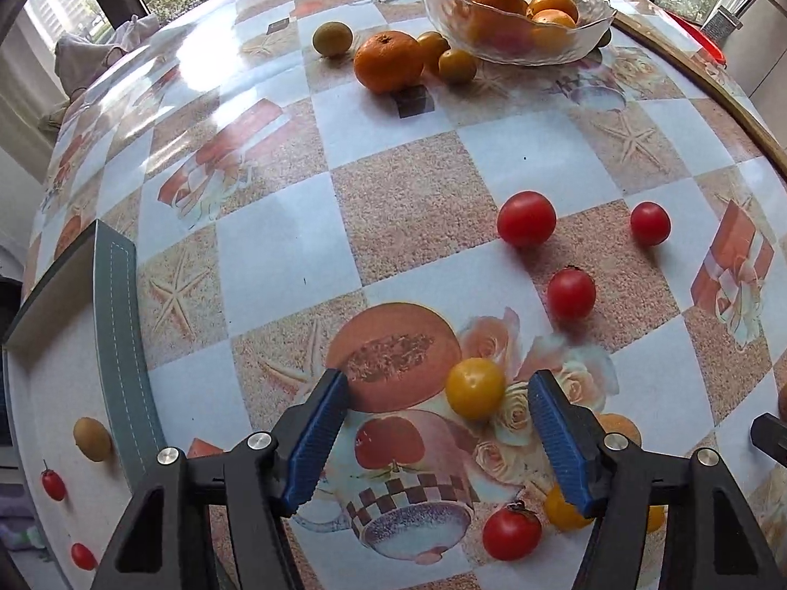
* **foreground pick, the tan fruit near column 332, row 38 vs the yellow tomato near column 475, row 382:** yellow tomato
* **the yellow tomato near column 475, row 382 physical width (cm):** 2
